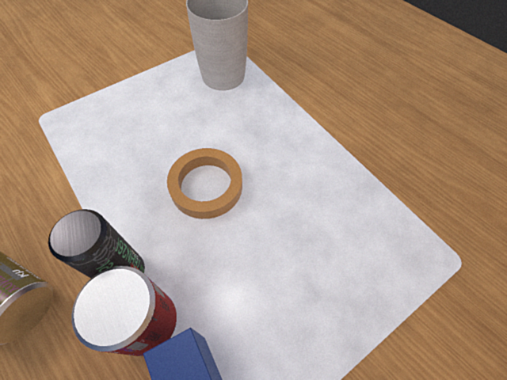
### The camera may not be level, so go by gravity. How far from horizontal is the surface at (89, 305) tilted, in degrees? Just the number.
0

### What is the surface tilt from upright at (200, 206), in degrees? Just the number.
90

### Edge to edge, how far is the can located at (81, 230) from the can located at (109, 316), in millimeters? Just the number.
7

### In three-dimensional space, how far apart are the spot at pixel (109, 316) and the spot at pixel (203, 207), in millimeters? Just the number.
184

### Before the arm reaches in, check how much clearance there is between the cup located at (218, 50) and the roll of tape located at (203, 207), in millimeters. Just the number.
146

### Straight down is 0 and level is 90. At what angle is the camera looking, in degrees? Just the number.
30

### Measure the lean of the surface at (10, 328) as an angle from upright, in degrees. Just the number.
0

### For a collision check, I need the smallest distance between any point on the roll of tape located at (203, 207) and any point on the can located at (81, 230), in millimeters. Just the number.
81

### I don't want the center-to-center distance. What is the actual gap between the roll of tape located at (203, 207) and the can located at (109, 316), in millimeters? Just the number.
107

